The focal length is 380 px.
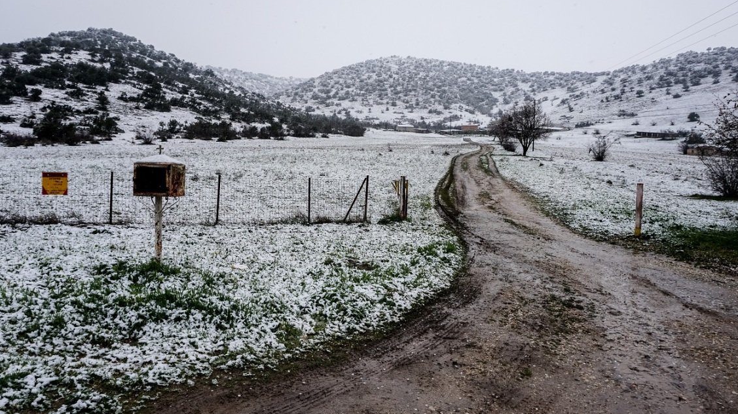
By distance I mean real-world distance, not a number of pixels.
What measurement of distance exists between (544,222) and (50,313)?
1560cm

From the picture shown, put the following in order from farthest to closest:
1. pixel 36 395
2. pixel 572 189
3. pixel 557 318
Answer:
pixel 572 189 → pixel 557 318 → pixel 36 395

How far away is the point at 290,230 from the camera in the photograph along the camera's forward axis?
41.2ft

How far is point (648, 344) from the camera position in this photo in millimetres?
6184

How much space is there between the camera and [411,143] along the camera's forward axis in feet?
220

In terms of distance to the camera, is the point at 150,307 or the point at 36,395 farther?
the point at 150,307

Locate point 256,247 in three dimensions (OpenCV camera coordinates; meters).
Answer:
(-3.10, 1.12, 10.49)

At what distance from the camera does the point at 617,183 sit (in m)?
26.5

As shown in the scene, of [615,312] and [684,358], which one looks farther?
[615,312]

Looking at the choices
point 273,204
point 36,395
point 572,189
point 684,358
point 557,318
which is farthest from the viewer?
point 572,189

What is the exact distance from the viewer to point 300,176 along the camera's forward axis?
23438 mm

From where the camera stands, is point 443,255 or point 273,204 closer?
point 443,255

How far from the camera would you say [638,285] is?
8.98 m

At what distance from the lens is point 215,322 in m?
6.45

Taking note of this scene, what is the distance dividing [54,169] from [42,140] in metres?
17.4

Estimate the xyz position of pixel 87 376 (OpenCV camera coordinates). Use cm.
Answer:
(-361, 218, 492)

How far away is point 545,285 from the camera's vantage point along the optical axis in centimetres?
891

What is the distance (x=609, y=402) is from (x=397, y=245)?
283 inches

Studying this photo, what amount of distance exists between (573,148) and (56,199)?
70.1 metres

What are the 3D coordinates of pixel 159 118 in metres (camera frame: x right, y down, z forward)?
(-27.96, -11.89, 50.83)

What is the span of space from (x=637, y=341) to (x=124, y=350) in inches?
317

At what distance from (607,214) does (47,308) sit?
61.5 feet

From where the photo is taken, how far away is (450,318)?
23.7 feet
